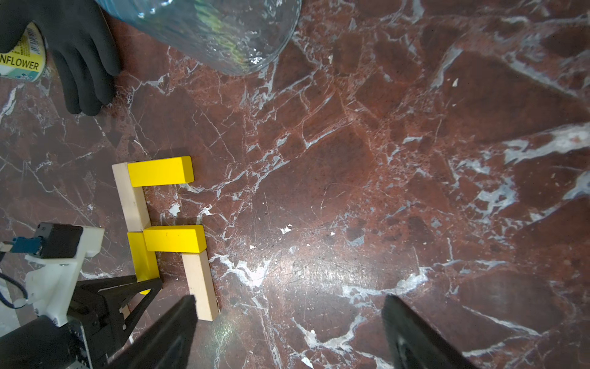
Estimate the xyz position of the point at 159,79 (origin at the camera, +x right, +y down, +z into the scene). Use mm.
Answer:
(-157, -119, 251)

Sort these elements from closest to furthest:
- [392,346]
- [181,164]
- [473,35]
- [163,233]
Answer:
[392,346]
[473,35]
[181,164]
[163,233]

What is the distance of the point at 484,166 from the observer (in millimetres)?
171

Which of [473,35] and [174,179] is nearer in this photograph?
[473,35]

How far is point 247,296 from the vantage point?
10.61 inches

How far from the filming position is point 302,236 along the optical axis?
231 millimetres

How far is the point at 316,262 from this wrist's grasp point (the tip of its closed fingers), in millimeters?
142

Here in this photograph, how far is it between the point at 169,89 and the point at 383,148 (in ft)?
0.821

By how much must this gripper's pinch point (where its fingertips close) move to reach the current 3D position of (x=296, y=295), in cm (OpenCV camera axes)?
(0.9, 7.2, 15.1)

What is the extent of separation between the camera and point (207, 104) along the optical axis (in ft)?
0.780

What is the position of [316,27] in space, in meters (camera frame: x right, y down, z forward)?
(0.026, -0.134, 0.190)

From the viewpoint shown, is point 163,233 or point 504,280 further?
point 163,233

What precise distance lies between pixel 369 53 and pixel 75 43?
337mm

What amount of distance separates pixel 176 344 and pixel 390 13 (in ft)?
0.808

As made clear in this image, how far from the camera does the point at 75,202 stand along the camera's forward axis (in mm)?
344

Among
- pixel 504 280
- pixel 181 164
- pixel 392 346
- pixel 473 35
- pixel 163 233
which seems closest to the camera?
pixel 392 346

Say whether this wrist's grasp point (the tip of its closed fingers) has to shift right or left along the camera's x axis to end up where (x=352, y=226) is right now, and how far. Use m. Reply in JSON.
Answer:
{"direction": "right", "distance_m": 0.064}

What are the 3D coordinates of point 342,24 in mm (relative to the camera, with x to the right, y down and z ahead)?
(48, -133, 183)

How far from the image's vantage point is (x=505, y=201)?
0.560ft

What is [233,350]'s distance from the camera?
0.294 meters

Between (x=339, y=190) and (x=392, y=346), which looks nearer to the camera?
(x=392, y=346)

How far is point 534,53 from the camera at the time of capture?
0.150 meters

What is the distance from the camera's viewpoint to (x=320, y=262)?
230 millimetres

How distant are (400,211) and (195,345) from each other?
13.53 inches

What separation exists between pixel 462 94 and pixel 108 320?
0.401m

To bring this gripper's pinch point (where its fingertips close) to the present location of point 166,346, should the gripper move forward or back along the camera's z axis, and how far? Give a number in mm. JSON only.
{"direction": "back", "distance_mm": 23}

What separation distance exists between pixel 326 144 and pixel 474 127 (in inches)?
4.73
